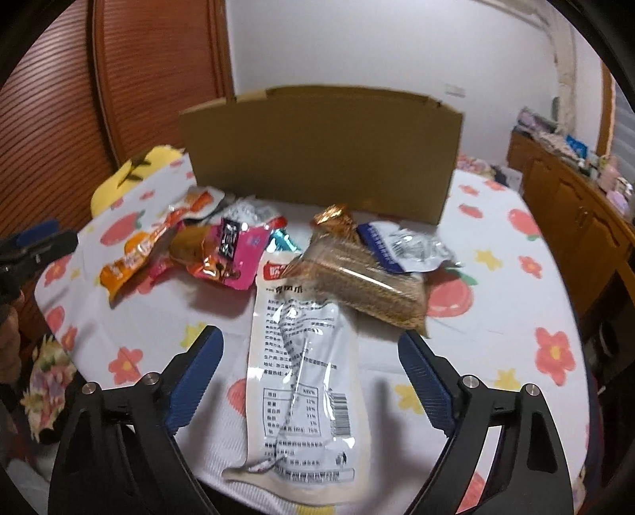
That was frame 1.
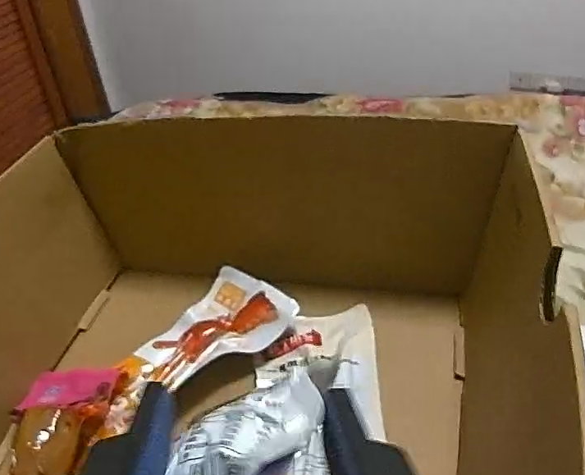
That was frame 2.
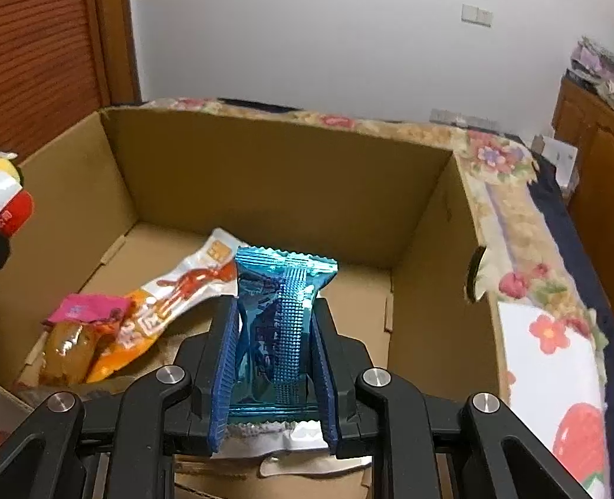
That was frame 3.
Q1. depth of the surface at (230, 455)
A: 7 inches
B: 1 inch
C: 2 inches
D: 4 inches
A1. A: 7 inches

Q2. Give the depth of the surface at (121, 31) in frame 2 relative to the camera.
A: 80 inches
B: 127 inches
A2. A: 80 inches

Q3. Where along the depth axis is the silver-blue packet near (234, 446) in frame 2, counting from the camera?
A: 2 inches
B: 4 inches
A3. B: 4 inches

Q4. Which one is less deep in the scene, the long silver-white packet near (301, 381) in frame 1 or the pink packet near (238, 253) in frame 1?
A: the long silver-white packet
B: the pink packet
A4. A: the long silver-white packet

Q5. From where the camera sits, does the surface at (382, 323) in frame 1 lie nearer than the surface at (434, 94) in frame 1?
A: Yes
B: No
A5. A: Yes

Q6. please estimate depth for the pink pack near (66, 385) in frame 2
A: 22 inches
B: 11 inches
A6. B: 11 inches

